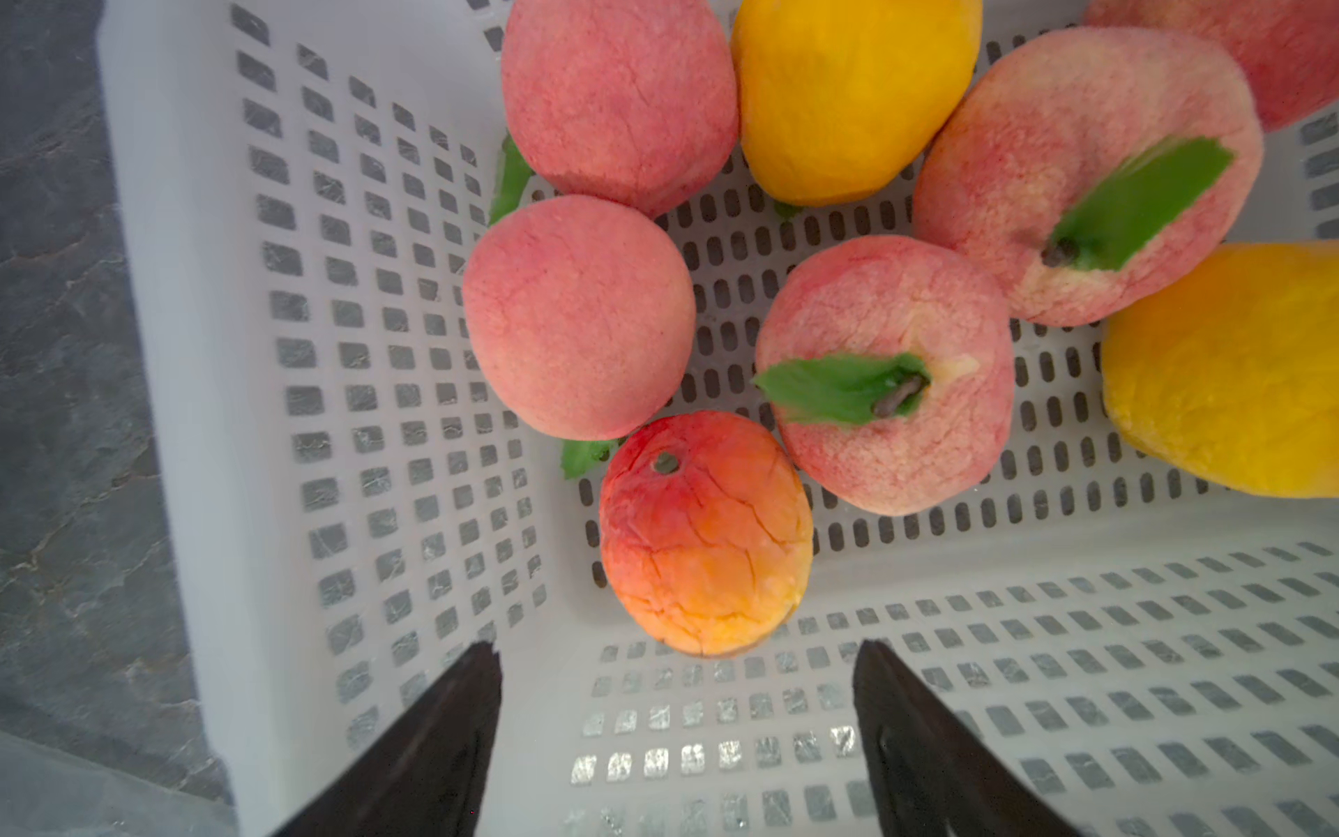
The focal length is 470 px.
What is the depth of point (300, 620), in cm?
10.0
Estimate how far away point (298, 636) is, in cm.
9.9
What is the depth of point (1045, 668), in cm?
13.7
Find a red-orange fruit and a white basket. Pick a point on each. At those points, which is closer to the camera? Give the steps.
Red-orange fruit: at (706, 536), depth ≈ 11.7 cm
White basket: at (217, 361), depth ≈ 9.6 cm
Depths: 9.6 < 11.7
Answer: white basket
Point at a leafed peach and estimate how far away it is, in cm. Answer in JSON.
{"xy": [885, 376], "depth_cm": 11.7}
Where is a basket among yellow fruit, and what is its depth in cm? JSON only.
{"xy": [847, 88], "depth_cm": 11.9}
